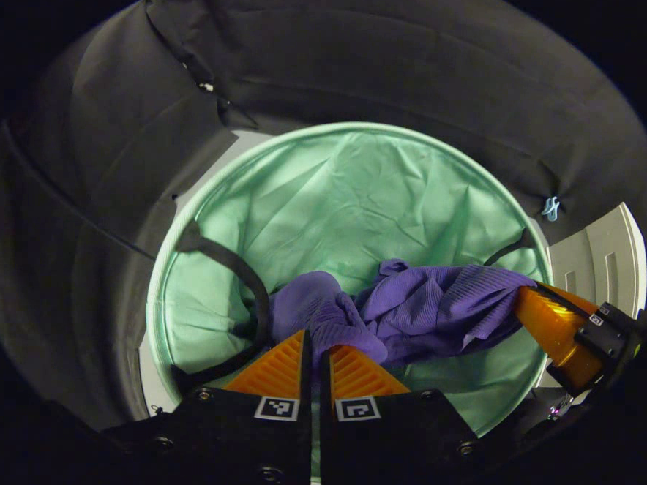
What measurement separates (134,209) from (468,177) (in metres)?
0.777

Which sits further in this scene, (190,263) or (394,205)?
(394,205)

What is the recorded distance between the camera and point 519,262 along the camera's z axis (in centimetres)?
19.9

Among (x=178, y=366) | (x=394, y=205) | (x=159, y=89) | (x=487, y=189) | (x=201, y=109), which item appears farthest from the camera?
(x=201, y=109)

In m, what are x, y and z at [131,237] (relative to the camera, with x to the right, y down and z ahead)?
(-0.567, -0.014, 0.521)

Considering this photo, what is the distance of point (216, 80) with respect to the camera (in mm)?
541

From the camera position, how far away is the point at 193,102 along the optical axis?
0.545m

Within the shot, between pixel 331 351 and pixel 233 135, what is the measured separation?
852mm

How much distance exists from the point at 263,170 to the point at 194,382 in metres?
0.188

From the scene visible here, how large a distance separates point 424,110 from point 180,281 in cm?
76.7

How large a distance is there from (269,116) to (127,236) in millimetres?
651

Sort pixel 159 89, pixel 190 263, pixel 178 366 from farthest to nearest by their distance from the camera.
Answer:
pixel 159 89
pixel 190 263
pixel 178 366

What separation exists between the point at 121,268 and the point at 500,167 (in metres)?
1.282

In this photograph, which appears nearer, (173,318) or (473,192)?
(173,318)

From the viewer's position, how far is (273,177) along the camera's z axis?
202mm

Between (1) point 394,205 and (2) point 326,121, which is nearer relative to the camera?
(1) point 394,205

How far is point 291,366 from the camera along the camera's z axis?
0.333 ft

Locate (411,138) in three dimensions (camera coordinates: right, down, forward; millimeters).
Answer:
(95, -126, 215)

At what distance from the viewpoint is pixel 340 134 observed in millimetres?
205

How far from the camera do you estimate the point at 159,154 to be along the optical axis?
0.531m

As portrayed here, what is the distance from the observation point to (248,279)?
0.161 meters

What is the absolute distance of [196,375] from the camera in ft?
0.339

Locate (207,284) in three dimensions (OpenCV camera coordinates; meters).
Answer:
(-0.080, 0.034, 0.146)
